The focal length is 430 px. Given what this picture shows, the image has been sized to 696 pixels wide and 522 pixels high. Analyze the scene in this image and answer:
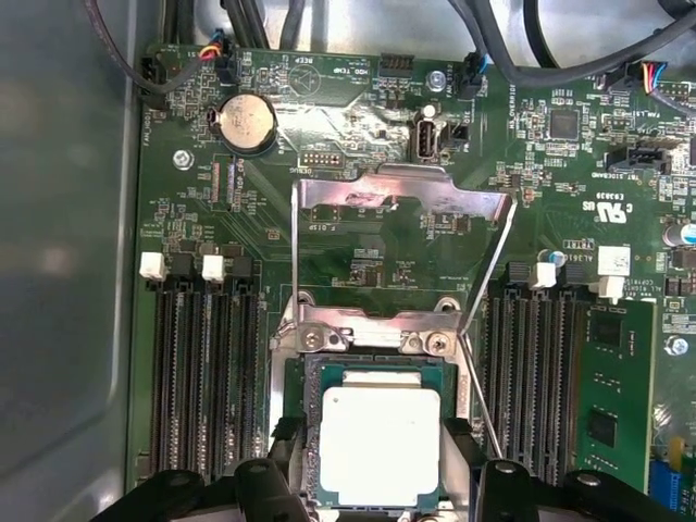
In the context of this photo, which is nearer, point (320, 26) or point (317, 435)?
point (317, 435)

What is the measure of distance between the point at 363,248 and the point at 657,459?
0.14 metres

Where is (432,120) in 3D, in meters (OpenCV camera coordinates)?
(0.031, -0.052, 0.152)

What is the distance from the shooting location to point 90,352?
13.7cm

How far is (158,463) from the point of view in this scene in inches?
6.28

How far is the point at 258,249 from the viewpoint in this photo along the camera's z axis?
163mm

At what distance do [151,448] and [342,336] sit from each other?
0.268 ft

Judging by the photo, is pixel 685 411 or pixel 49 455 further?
pixel 685 411

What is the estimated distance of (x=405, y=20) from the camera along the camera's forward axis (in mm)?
180

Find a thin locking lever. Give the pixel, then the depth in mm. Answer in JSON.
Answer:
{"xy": [476, 382], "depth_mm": 163}

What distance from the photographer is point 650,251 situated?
170 mm

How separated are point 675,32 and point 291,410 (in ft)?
0.65

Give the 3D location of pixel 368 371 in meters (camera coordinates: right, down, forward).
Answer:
(0.008, 0.039, 0.158)

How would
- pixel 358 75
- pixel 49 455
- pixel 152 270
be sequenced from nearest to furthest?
1. pixel 49 455
2. pixel 152 270
3. pixel 358 75

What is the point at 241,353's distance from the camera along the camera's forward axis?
0.16 metres

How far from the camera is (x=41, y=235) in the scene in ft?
0.36

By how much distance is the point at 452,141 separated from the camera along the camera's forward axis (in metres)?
0.16

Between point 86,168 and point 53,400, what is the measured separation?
0.225ft

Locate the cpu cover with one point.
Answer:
(402,196)
